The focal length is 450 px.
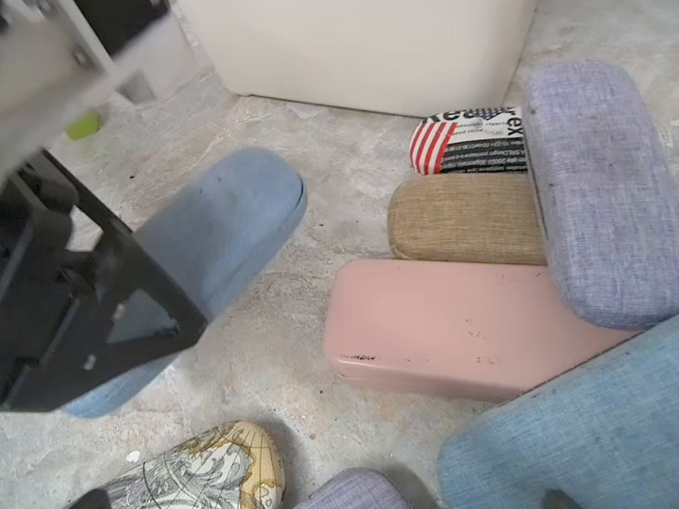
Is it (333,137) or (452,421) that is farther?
(333,137)

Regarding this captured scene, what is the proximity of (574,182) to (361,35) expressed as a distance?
17.7cm

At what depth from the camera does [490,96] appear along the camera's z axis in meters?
0.349

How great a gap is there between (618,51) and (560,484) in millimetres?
333

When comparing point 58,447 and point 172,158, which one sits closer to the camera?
point 58,447

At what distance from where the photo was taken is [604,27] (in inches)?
15.53

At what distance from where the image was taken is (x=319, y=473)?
0.257 meters

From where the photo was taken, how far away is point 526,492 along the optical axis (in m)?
0.197

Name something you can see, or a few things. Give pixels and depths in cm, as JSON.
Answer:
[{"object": "pink case", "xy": [447, 329], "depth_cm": 25.2}]

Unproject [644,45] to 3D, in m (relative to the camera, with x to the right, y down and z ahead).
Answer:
(0.244, -0.156, 0.374)

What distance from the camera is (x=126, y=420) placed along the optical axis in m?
0.298

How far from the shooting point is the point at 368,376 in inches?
10.20

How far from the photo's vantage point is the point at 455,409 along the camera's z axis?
26.0 centimetres

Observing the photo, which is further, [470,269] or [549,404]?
[470,269]

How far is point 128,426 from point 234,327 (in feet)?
0.301

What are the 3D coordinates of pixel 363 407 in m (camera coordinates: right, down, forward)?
(0.013, 0.086, 0.270)

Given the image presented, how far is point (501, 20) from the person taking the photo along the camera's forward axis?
29.3 centimetres

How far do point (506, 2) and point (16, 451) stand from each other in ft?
1.404
